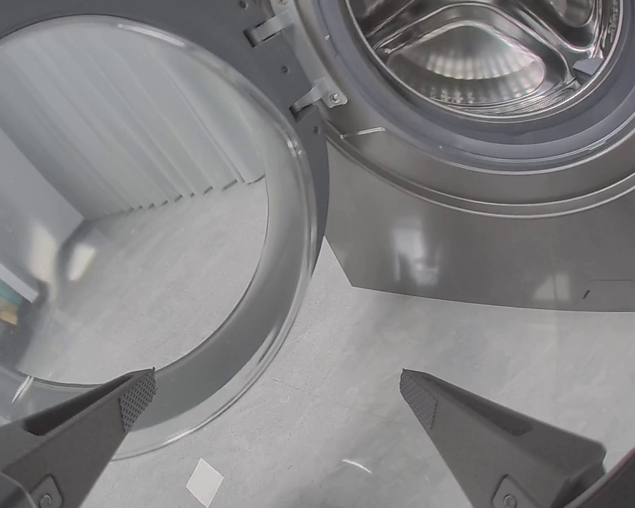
Roughly how much farther back than the spot at (421, 249) is the spot at (233, 168)?
Answer:
67.7 cm behind.
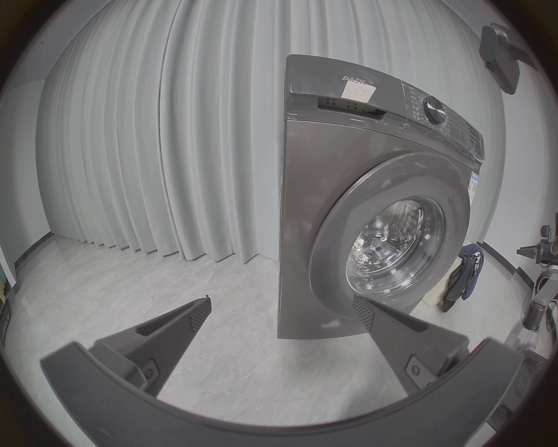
Roughly how much farther back than the spot at (285, 294) is the spot at (174, 179)?
Answer:
32.9 cm behind.
